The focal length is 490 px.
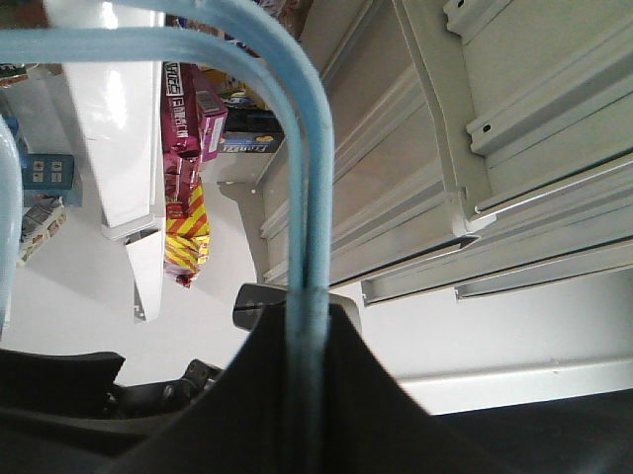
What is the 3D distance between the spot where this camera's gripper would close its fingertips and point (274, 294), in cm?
11.5

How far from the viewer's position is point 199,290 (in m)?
1.35

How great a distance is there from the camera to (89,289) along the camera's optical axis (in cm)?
126.2

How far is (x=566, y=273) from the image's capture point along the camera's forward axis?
102.2 cm

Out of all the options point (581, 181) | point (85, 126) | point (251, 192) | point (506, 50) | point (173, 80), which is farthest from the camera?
point (251, 192)

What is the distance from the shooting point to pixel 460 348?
153.1cm

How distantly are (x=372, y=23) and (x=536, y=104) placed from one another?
30.9 cm

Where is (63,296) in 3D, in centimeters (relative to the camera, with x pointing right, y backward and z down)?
(-61.0, -124.1, 20.3)

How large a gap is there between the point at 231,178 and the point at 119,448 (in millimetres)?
1213

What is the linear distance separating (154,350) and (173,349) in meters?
0.05

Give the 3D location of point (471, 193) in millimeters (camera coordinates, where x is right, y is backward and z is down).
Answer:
(144, -426, -20)

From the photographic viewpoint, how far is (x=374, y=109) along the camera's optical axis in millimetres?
588

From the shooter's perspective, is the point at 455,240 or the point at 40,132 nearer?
the point at 455,240

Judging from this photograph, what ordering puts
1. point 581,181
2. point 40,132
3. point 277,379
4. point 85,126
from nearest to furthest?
point 277,379 < point 85,126 < point 581,181 < point 40,132

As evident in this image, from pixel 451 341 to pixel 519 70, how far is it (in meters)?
1.27

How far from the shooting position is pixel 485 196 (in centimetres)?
42.8

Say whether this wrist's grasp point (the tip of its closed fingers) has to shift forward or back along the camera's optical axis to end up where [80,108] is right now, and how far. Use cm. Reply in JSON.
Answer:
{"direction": "forward", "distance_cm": 7.4}

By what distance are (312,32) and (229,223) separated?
32.16 inches

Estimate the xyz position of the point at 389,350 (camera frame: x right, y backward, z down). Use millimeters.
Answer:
(247, -1450, 397)

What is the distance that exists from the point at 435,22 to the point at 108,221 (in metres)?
0.34

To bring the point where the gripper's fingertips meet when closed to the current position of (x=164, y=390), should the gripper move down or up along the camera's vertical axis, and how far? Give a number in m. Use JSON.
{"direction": "down", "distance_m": 0.052}

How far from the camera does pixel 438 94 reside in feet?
1.46

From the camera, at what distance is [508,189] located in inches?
16.04

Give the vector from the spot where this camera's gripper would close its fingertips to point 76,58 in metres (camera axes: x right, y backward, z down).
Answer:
(-0.070, -0.030, -0.079)

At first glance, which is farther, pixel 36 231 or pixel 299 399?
pixel 36 231

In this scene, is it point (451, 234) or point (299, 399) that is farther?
point (451, 234)

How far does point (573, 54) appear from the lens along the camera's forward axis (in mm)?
327
